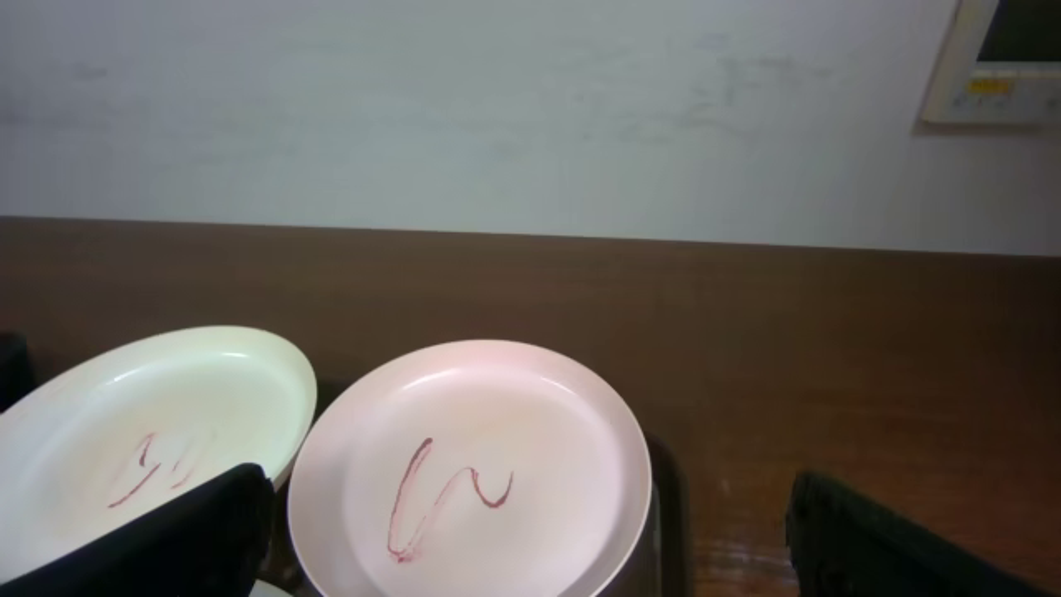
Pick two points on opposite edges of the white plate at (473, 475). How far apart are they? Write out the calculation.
Actual span ~ 18.2 cm
Edge pixels: (294, 469), (649, 469)
Apparent span = 649 - 294 = 355 px
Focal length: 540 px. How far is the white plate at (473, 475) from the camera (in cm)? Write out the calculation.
Distance = focal length * actual span / apparent span = 540 * 18.2 / 355 = 27.7 cm
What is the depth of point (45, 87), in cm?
55.9
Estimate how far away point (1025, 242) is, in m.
0.528
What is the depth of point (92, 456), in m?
0.307
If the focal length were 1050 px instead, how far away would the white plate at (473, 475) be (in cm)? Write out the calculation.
Distance = focal length * actual span / apparent span = 1050 * 18.2 / 355 = 53.8 cm
